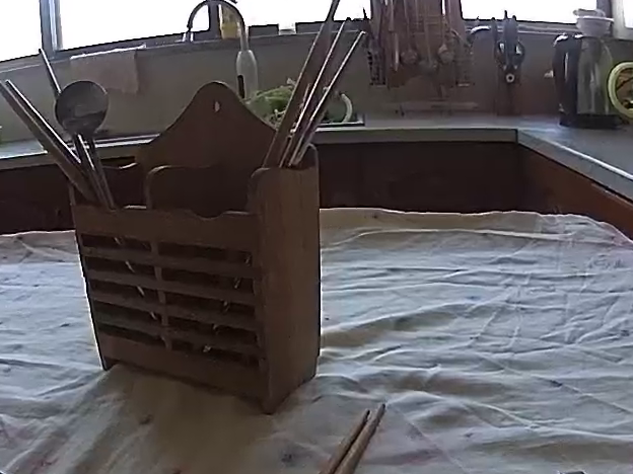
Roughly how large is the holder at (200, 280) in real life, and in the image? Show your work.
Actual span ≈ 18.6 cm
Edges: (194, 96), (198, 383)
Apparent span = √((198 − 194)² + (383 − 96)²) = 287 px
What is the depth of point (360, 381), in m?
0.381
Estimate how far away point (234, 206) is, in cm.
39.4
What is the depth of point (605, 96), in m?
1.259
